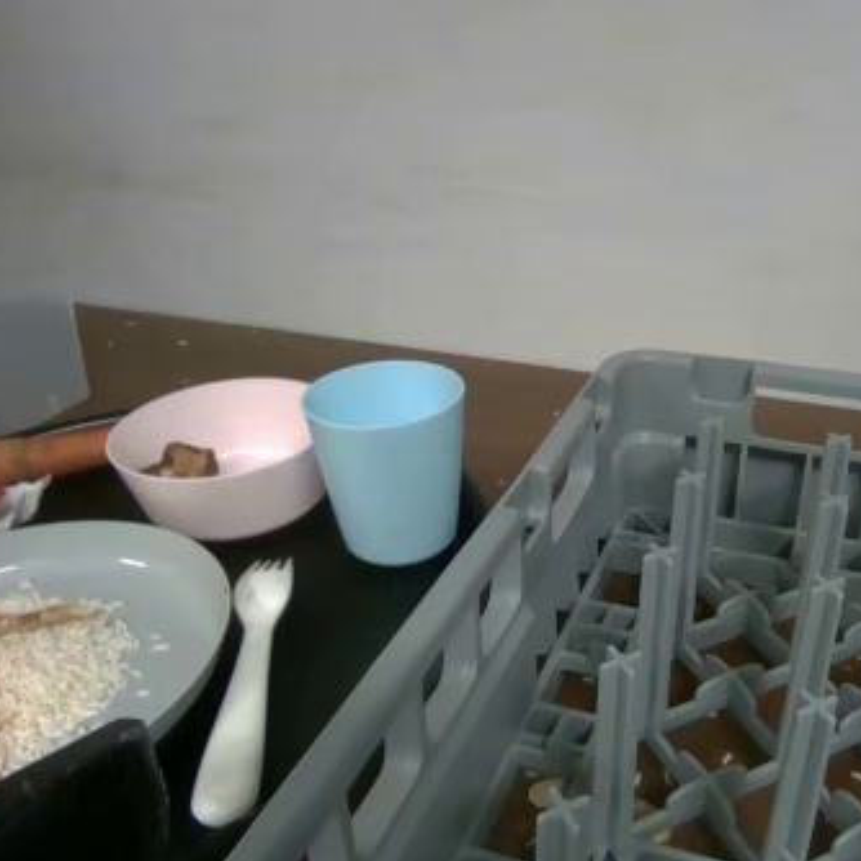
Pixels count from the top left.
Distance between the small white bowl at 238,416 and the white fork at 233,761 please
Give it in m. Answer in JSON. Answer: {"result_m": 0.247}
Kindly provide the distance between the light blue cup at 369,467 and the carrot at 50,454. Give it in m. Answer in JSON. Answer: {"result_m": 0.236}
Is the light blue cup at 369,467 small enough across to fit a 0.1 metres opening? Answer in JSON. Answer: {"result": true}
The white fork at 233,761 is how far from the camera, in m? Answer in JSON. Answer: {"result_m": 0.303}
How long is the light blue cup at 369,467, in m? Answer in JSON. Answer: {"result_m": 0.103}
